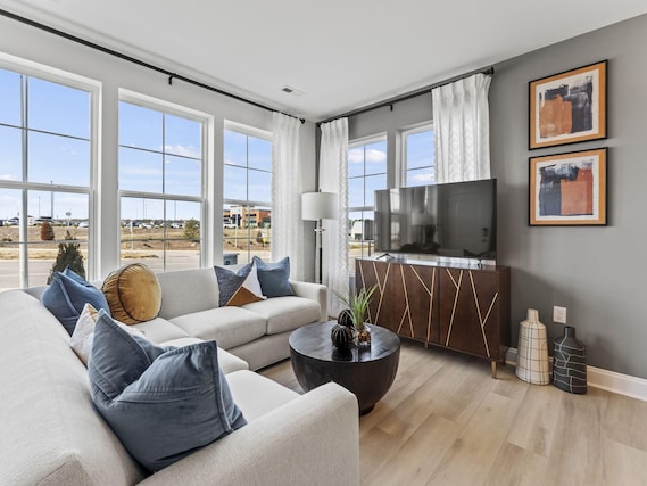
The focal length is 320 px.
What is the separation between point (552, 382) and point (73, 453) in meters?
2.94

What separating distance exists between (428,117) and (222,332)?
285 centimetres

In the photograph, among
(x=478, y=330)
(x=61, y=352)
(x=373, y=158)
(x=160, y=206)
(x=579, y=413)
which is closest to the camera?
(x=61, y=352)

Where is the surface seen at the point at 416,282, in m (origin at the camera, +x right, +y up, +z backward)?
(0.85, -0.36, -2.94)

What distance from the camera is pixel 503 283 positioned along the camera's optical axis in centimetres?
262

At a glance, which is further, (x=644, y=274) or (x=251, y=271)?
(x=251, y=271)

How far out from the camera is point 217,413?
2.65 ft

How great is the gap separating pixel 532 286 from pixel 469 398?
1141mm

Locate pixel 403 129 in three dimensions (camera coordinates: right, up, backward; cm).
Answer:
(88, 126, -358)

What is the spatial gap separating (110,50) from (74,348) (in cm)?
247

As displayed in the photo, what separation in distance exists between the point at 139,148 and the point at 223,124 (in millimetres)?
900

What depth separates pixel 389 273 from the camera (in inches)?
123

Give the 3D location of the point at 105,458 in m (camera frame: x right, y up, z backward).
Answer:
(-0.43, -0.43, -0.63)

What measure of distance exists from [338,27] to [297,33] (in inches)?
12.3

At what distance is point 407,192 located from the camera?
126 inches

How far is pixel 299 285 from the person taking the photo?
3.33 meters

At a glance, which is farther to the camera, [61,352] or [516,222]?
[516,222]

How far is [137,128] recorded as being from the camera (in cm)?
292

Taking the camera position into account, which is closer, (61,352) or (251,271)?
(61,352)

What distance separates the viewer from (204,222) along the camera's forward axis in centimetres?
341

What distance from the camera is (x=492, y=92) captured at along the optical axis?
289 cm

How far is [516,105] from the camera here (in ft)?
9.11

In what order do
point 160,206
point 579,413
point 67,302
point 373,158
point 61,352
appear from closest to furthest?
point 61,352, point 67,302, point 579,413, point 160,206, point 373,158
